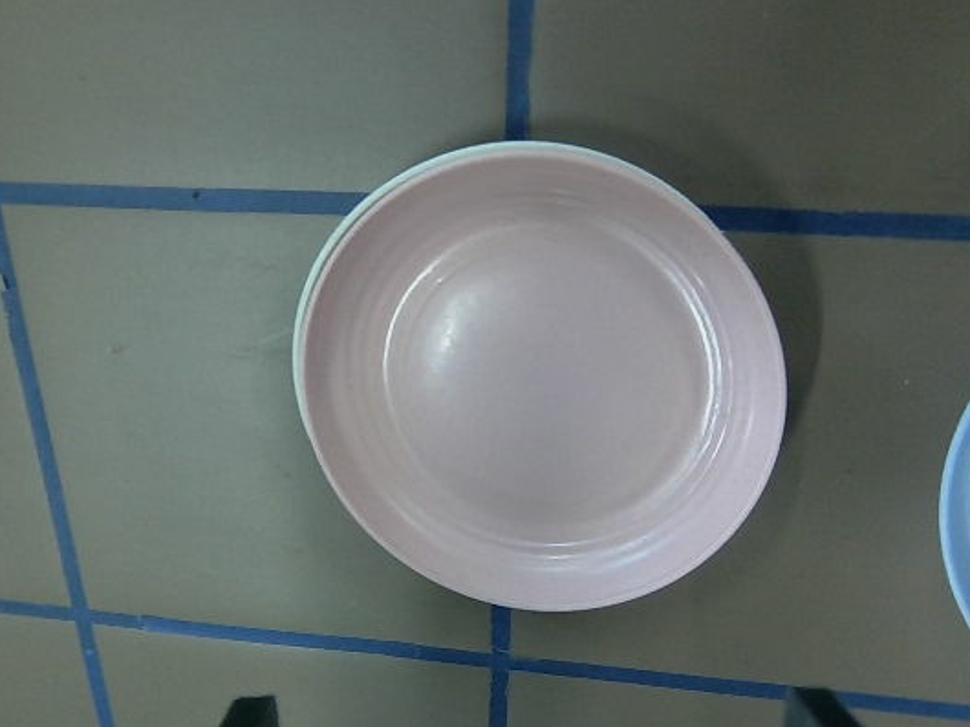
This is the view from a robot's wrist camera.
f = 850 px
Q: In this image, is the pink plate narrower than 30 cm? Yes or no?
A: yes
